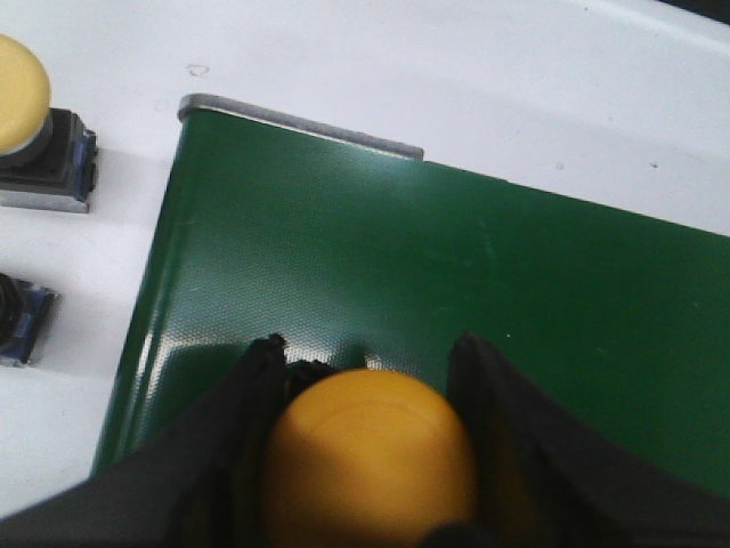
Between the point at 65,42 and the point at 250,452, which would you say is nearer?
the point at 250,452

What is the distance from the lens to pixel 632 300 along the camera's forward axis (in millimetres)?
196

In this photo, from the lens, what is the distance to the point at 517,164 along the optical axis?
0.28m

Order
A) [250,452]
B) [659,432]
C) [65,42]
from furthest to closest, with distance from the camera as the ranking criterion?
1. [65,42]
2. [659,432]
3. [250,452]

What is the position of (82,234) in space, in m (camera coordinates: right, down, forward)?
(-0.114, -0.006, 0.227)

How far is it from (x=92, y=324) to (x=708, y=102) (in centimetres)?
33.2

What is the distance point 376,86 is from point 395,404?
0.652ft

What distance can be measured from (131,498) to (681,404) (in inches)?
7.34

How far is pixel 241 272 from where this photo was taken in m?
0.17

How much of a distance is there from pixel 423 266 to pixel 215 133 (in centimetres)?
7.9

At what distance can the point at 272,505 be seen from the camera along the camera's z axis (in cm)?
10.0

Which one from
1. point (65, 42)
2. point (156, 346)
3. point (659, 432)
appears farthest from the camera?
point (65, 42)

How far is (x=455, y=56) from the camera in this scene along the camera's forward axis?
0.931 ft

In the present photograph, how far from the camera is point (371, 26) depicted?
277mm

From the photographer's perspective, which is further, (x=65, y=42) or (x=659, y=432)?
(x=65, y=42)

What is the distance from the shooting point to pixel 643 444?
18.6 centimetres

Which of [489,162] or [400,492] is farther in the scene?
[489,162]

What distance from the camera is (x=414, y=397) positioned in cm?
10.5

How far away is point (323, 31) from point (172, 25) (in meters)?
0.07

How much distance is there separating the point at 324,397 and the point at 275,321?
2.56 inches

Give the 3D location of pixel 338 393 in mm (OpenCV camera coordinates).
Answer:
(-5, 27, 106)

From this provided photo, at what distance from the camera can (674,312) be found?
199 mm

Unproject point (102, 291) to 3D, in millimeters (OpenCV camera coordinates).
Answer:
(-105, 17, 224)
